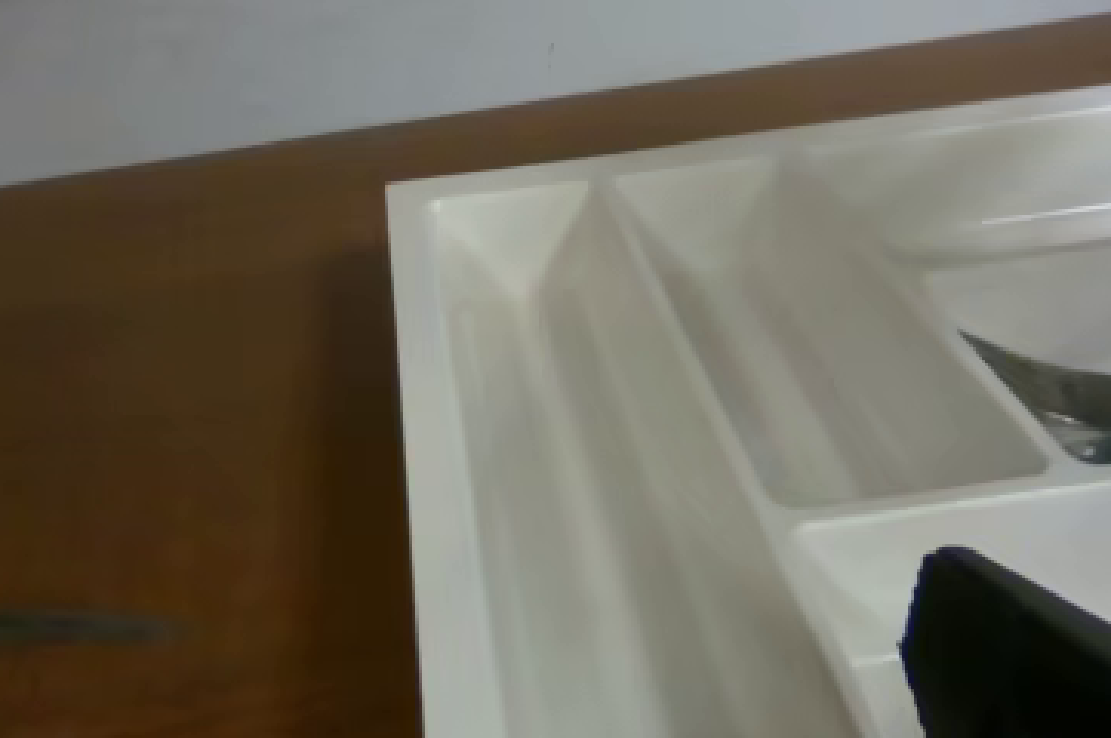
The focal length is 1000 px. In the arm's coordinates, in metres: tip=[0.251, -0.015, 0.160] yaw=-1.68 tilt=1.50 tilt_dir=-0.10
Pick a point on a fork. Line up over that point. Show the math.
Fork: at (1094, 401)
Spot straight below the gripper: below the image
Error right in the image ≈ 0.207 m
Error up in the image ≈ 0.203 m
Image right, in the arm's axes = (cos(yaw), sin(yaw)) = (cos(-1.68), sin(-1.68)) = (-0.109, -0.994)
Image up, in the arm's axes = (-sin(yaw), cos(yaw)) = (0.994, -0.109)
Move = error right * image right + error up * image up = 0.207 * (-0.109, -0.994) + 0.203 * (0.994, -0.109) = (0.179, -0.228) m
Target = tip + move = (0.251, -0.015) + (0.179, -0.228) = (0.430, -0.243) m
Length of the move = sqrt(0.179^2 + (-0.228)^2) = 0.290 m
Lined up before the move (within 0.02 m)? 0.290 >= 0.02, so no
